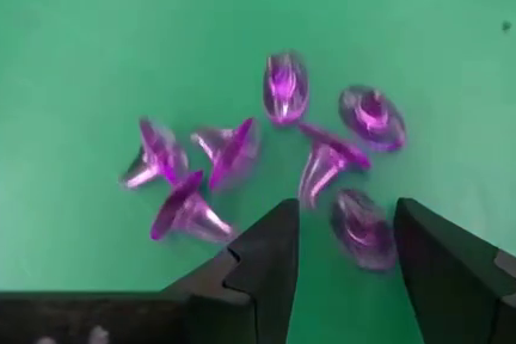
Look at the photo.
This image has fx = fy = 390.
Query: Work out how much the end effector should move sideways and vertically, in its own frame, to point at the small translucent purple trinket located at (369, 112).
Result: right by 7 mm and up by 25 mm
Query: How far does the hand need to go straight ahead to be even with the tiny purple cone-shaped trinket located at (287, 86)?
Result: 27 mm
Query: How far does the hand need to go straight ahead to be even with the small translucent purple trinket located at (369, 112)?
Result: 19 mm
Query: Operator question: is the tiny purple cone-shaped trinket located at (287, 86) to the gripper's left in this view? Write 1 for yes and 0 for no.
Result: 1
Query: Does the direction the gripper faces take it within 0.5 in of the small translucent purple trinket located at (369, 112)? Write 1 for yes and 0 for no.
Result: 0
